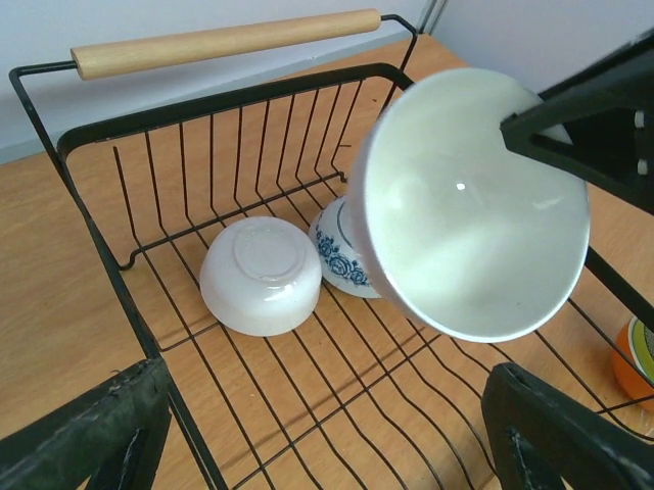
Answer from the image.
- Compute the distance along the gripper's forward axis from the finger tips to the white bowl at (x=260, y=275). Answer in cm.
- 20.5 centimeters
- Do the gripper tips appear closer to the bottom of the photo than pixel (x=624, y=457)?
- no
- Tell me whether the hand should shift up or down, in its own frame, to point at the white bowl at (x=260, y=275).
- down
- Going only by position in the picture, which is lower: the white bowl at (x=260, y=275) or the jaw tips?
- the jaw tips
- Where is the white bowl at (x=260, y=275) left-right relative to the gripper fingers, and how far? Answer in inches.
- left: 2.2 inches
